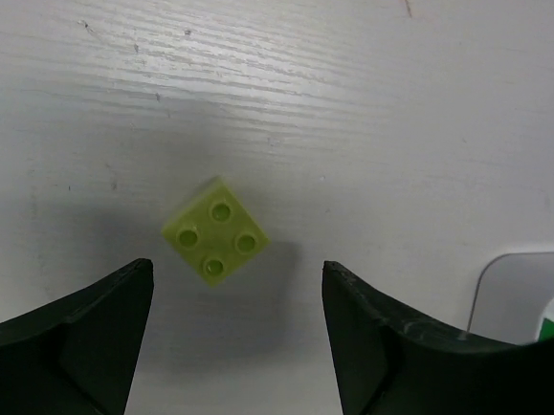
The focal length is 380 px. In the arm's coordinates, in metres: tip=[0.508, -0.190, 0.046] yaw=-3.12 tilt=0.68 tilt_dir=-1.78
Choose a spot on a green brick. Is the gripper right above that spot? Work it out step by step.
Green brick: pixel (214, 232)
Where the gripper would land: (234, 265)
Gap right in the image ≈ -0.008 m
Gap up in the image ≈ 0.014 m
Image right, in the arm's axes = (cos(yaw), sin(yaw)) = (cos(-3.12), sin(-3.12)) = (-1.000, -0.022)
Image up, in the arm's axes = (-sin(yaw), cos(yaw)) = (0.022, -1.000)
Move = gap right × image right + gap up × image up = -0.008 × (-1.000, -0.022) + 0.014 × (0.022, -1.000) = (0.008, -0.014) m
New position = tip + move = (0.508, -0.190) + (0.008, -0.014) = (0.516, -0.204) m
Length of the move = √(0.008² + (-0.014)²) = 0.016 m
Lined up (within 0.02 m)? 0.016 < 0.02, so yes
